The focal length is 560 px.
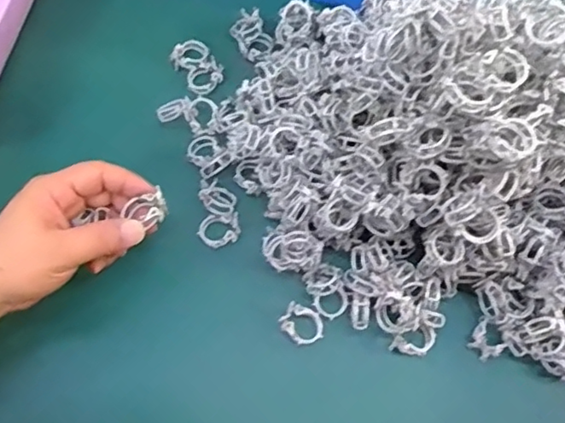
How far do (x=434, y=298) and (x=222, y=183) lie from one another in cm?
18.3

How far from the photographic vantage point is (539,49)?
0.33 m

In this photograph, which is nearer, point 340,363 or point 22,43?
point 340,363

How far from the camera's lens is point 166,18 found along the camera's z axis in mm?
522

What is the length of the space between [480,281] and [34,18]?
0.44 m

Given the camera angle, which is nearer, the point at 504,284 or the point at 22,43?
the point at 504,284

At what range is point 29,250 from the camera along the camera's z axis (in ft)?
1.11

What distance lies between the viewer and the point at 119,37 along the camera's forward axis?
515mm

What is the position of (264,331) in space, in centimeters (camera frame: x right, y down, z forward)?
(-1.3, 8.8, 41.4)

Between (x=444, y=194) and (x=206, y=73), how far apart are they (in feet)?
0.79

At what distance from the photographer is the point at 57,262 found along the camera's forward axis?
34.1 centimetres

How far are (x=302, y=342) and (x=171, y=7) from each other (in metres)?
0.33

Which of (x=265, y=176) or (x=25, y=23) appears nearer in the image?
(x=265, y=176)

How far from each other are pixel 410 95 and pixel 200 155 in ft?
0.58

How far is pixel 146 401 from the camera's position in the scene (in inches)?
15.66

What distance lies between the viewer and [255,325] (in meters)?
0.42

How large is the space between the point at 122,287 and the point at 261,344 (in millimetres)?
113

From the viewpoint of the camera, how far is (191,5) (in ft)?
1.74

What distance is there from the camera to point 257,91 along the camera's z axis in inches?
17.79

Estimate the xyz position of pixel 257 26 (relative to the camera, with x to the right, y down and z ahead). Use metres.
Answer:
(-0.023, -0.167, 0.508)

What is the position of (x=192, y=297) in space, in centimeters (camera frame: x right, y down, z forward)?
(-6.8, 6.5, 42.4)
